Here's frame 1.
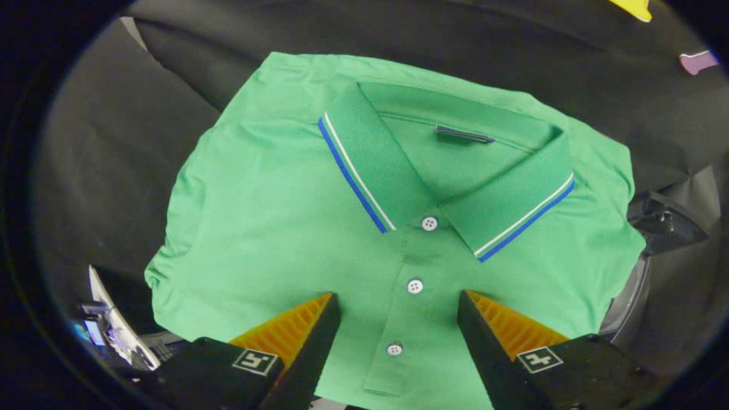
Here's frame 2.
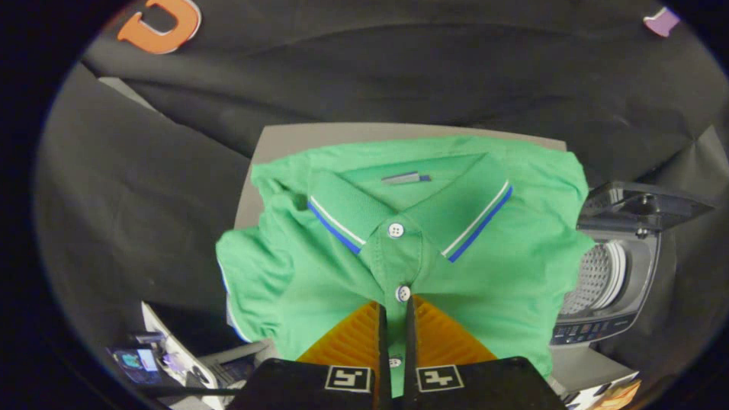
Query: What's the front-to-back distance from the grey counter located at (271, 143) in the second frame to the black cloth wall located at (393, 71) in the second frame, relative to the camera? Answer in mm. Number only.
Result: 264
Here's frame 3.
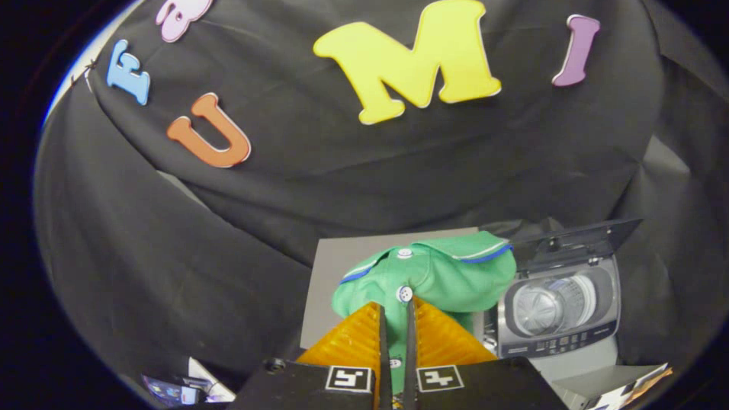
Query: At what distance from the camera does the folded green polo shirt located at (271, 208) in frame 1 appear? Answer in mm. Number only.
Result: 148
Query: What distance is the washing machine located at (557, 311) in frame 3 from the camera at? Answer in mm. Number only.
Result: 470
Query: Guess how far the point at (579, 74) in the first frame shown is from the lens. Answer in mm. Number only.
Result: 337
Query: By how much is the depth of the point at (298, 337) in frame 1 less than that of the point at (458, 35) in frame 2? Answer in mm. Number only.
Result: 272
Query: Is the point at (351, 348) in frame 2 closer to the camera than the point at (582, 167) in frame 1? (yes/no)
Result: yes
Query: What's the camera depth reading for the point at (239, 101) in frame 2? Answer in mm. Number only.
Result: 657
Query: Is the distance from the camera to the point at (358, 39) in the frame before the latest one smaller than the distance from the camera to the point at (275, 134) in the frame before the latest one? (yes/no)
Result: no
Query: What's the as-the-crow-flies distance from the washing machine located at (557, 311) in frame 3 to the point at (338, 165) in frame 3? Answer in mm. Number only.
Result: 856
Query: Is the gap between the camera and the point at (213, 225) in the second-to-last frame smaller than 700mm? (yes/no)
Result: no
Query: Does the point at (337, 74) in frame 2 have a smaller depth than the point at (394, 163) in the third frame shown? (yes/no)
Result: yes
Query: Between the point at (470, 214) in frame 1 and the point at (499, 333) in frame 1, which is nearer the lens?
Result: point at (499, 333) in frame 1
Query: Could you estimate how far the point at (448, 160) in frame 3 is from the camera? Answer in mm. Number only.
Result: 761
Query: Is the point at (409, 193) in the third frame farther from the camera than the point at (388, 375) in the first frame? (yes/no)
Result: yes
